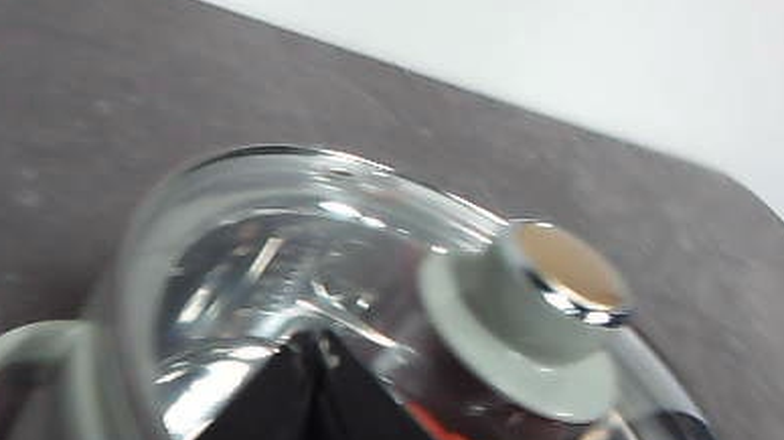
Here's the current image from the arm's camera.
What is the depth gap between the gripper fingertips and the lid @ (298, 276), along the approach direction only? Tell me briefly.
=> Roughly 8.7 inches.
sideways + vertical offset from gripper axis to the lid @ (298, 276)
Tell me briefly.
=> Go 0.2 inches left and 3.8 inches down.
